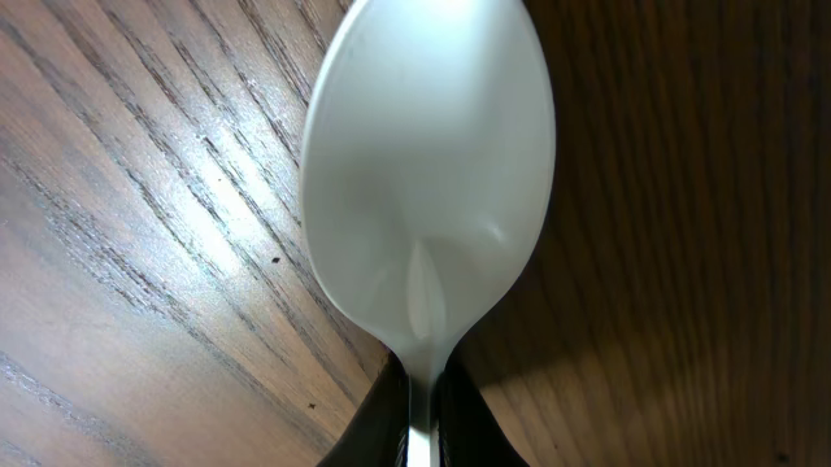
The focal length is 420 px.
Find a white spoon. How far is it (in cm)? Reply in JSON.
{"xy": [429, 138], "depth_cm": 6.8}
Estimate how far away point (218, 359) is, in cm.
9.1
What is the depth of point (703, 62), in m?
0.065
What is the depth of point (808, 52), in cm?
6.5
